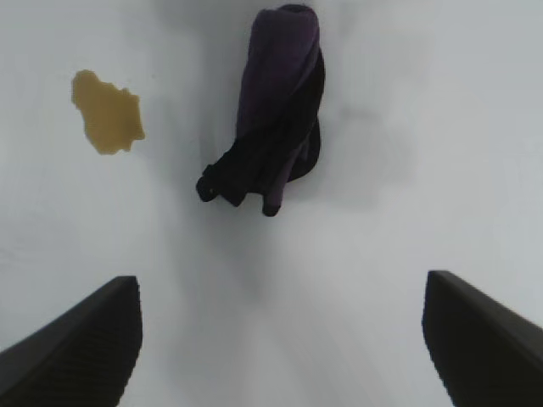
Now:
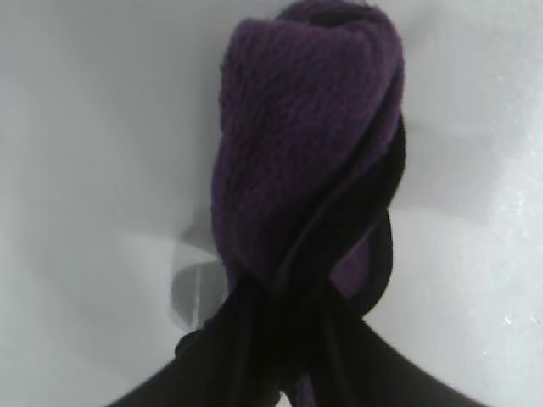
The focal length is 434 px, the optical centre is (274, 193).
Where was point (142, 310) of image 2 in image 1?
[126, 203]
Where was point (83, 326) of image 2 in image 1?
[100, 220]
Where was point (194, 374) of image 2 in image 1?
on the gripper
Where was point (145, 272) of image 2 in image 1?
[126, 179]
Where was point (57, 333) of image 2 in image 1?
[88, 228]
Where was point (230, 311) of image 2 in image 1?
on the gripper
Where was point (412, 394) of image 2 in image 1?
on the gripper
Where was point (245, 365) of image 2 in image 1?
on the gripper
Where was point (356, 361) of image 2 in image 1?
on the gripper
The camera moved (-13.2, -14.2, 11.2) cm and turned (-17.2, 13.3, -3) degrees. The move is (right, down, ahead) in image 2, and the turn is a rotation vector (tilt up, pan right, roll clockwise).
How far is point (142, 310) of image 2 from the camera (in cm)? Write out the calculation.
Same point in image 1: (126, 203)
Lens distortion: small
Without the rotation = (126, 203) rotated by (17.2, -13.3, 3) degrees = (-6, 50)
Parallax in y = 50 - 310 = -260 px
Pixels from centre = 50 - 193 = -143 px
Depth = (focal length * move down - pixels from centre * move ahead) / parallax = (434 * (-14.2) - (-143) * 11.2) / (-260) = (-6162.8 - (-1601.6)) / (-260) = -4561.2 / (-260) = 17.5 cm
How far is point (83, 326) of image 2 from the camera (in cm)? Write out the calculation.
Same point in image 1: (100, 220)
Lens distortion: small
Without the rotation = (100, 220) rotated by (17.2, -13.3, 3) degrees = (-38, 68)
Parallax in y = 68 - 326 = -258 px
Pixels from centre = 68 - 193 = -125 px
Depth = (focal length * move down - pixels from centre * move ahead) / parallax = (434 * (-14.2) - (-125) * 11.2) / (-258) = (-6162.8 - (-1400)) / (-258) = -4762.8 / (-258) = 18.5 cm
